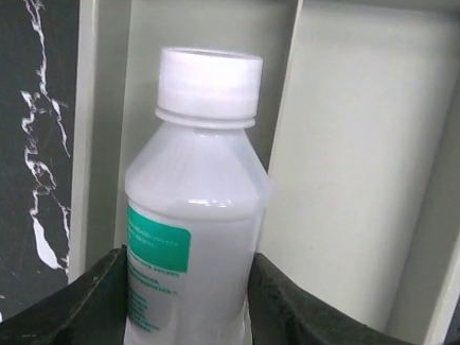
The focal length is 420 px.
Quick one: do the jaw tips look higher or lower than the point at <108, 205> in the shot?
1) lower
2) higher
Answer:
1) lower
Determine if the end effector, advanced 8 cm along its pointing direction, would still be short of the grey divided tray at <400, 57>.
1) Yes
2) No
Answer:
2) No
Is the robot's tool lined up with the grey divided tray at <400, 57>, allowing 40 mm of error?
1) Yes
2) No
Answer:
2) No
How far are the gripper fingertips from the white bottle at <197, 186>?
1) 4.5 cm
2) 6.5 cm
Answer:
1) 4.5 cm
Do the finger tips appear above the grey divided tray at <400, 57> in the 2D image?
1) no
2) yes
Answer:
1) no
